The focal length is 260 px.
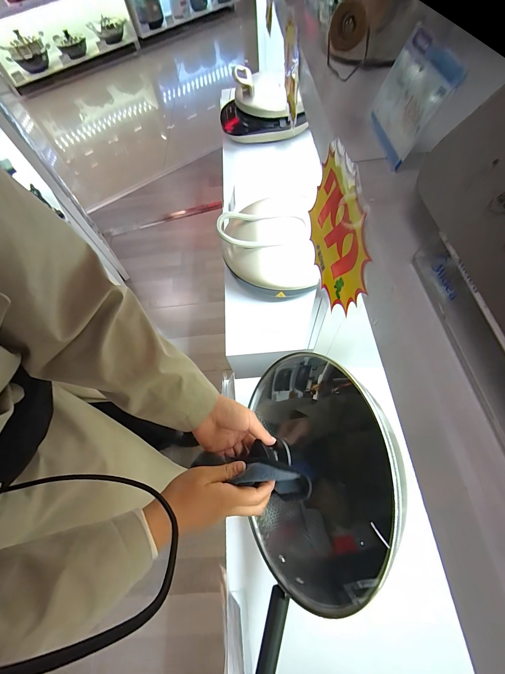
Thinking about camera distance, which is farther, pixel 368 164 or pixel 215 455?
pixel 215 455

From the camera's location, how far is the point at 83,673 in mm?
775

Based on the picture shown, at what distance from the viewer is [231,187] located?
1172mm

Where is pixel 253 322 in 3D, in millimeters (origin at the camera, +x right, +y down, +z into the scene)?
(3, -49, 838)

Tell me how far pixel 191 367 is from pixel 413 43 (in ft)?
1.31

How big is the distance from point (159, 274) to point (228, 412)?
1333 mm

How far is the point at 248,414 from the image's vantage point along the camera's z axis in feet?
1.21

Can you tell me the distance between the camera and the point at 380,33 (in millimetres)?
298

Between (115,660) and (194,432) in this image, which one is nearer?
(194,432)

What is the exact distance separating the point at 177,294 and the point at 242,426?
3.895 feet

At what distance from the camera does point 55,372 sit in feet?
0.93

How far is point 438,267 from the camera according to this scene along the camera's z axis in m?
0.16

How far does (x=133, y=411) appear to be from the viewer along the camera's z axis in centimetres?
32.4

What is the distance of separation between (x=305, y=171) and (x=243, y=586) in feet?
4.50

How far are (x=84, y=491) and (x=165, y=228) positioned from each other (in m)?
1.64

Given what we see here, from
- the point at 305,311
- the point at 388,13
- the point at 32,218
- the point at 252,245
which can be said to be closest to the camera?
the point at 32,218

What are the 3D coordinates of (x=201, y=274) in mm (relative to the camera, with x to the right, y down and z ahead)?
(-283, -348, 1432)

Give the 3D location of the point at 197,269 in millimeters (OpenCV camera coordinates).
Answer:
(-312, -380, 1458)

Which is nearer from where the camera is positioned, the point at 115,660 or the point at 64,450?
the point at 64,450

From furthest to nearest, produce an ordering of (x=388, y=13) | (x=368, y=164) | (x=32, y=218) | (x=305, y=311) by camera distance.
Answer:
(x=305, y=311) > (x=388, y=13) > (x=368, y=164) > (x=32, y=218)

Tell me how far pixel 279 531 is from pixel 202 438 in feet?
1.03

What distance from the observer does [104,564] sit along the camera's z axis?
253mm

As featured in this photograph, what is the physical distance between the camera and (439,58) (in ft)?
0.68
